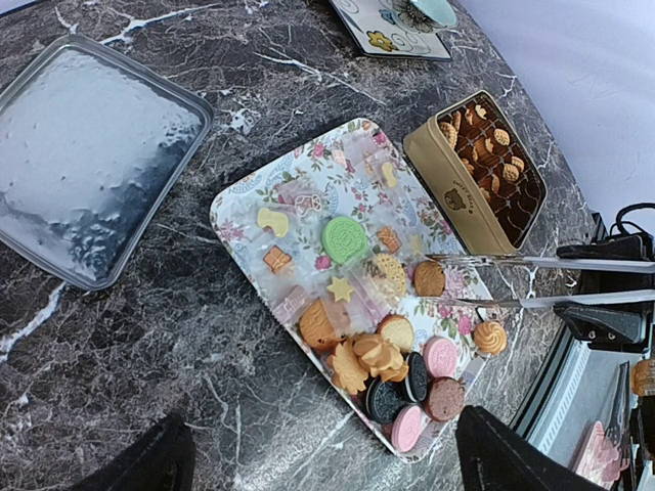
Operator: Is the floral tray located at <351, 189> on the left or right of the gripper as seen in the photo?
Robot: Right
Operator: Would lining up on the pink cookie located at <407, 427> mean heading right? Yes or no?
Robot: Yes
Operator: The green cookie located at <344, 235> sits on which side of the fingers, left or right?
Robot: Right
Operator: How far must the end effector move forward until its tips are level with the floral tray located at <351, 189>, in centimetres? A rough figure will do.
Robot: About 26 cm
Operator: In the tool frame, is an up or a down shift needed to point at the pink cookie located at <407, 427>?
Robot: Down
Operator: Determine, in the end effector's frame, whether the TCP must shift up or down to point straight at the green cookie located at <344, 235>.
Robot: Down
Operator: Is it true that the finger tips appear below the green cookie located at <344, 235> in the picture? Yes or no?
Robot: Yes
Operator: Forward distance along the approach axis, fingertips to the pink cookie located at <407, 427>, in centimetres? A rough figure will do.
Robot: About 13 cm
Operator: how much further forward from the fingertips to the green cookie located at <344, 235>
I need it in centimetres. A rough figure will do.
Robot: About 22 cm
